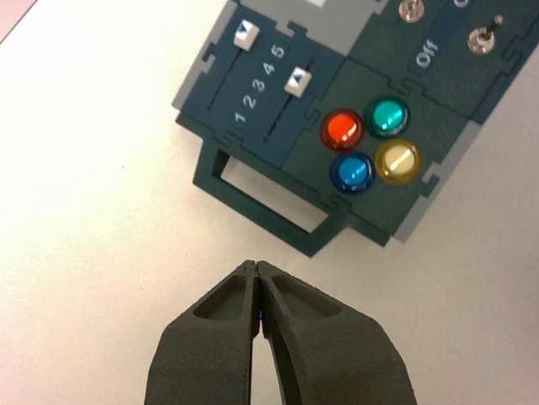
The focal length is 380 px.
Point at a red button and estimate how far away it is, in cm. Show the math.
Position in the image: (341, 130)
Endpoints: (320, 130), (363, 130)
Size in the image = 363 - 320 = 43 px
True size ≈ 3.1 cm
Distance from the camera = focal length · true size / size in the image = 380 · 3.1 / 43 = 27.4 cm
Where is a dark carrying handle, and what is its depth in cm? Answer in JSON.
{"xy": [307, 241], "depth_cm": 29.7}
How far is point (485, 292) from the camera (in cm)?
34.0
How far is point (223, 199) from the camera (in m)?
0.313
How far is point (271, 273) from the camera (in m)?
0.122
